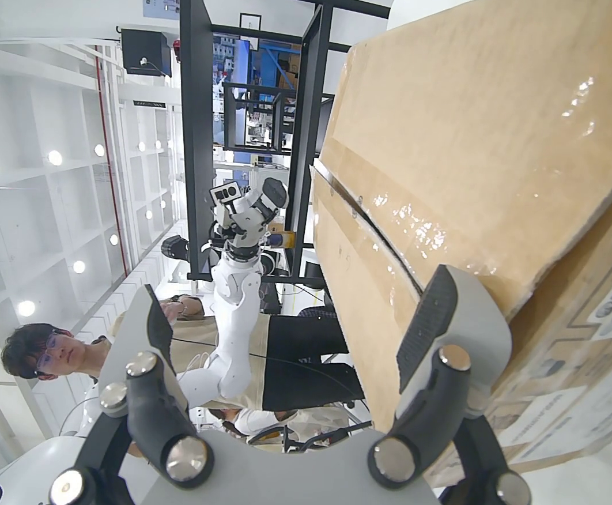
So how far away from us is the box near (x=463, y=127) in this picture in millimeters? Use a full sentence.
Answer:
From where the picture was taken, the box near (x=463, y=127) is about 105 millimeters away.
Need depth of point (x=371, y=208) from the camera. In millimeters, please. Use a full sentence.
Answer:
Seen from the camera, point (x=371, y=208) lies at a depth of 179 millimeters.
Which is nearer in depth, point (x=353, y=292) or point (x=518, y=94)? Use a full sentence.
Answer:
Out of point (x=353, y=292) and point (x=518, y=94), closest to the camera is point (x=518, y=94).
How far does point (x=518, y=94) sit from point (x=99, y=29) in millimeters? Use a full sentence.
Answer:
Between point (x=99, y=29) and point (x=518, y=94), the distance is 4282 millimeters.
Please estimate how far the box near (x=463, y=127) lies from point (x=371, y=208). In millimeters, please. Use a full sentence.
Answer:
The distance separating the box near (x=463, y=127) and point (x=371, y=208) is roughly 80 millimeters.
